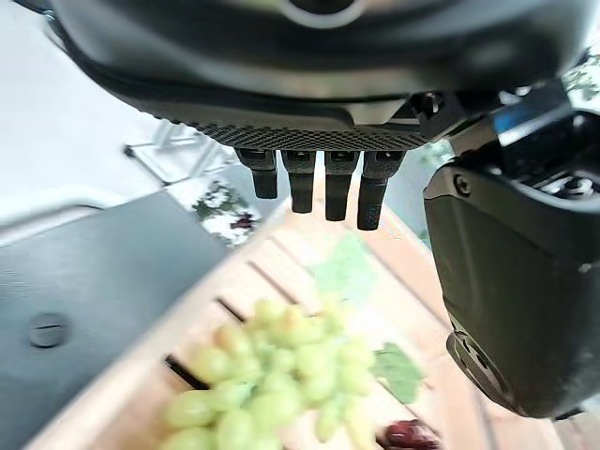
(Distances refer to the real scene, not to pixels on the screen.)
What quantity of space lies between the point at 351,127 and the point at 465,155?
0.026 m

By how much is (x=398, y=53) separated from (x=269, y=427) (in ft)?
0.525

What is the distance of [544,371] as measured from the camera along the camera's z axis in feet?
0.216

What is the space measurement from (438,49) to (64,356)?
0.257m

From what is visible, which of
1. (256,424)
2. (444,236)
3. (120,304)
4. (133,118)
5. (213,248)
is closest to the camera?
(444,236)

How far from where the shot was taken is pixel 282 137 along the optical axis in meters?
0.079

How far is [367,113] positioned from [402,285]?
32.7cm

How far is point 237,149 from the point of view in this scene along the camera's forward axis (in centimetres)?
10.6

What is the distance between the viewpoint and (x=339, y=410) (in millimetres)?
184

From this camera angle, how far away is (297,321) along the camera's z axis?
188 millimetres

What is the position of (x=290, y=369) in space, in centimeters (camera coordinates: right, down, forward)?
(-1.5, 7.5, 15.8)

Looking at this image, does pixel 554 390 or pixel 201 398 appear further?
pixel 201 398

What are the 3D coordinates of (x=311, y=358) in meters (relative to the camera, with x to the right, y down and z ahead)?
(-0.003, 0.074, 0.169)

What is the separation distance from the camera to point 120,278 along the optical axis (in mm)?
248

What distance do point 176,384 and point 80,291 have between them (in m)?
0.117

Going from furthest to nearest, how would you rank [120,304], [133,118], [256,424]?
[133,118] > [120,304] > [256,424]

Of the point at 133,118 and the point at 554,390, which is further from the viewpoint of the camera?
the point at 133,118

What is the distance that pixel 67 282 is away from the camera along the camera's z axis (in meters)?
0.218

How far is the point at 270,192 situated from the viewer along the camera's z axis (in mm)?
150

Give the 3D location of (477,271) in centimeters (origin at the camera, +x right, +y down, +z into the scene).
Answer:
(3.9, 0.9, 7.0)

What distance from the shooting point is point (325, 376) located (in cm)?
16.6

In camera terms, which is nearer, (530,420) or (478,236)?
(478,236)

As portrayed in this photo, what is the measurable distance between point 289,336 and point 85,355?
0.141 meters
